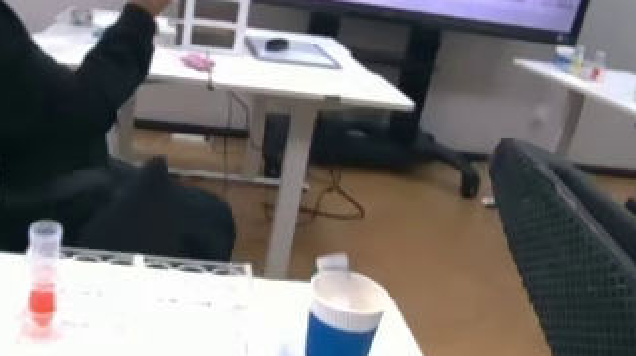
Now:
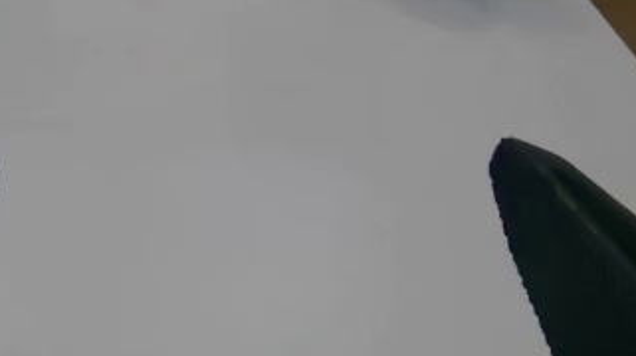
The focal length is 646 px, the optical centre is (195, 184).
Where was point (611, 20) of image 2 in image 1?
[520, 305]
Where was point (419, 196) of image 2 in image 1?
out of view
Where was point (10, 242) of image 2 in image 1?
out of view
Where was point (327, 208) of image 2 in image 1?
out of view
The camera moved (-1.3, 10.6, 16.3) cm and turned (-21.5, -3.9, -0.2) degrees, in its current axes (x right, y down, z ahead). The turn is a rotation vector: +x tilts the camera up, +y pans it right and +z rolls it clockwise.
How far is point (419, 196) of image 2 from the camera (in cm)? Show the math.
Same point in image 1: out of view, so can't triangulate
Depth by eye ≈ 32.5 cm
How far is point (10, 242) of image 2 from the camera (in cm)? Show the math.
Same point in image 1: out of view, so can't triangulate
Depth by eye ≈ 28.4 cm
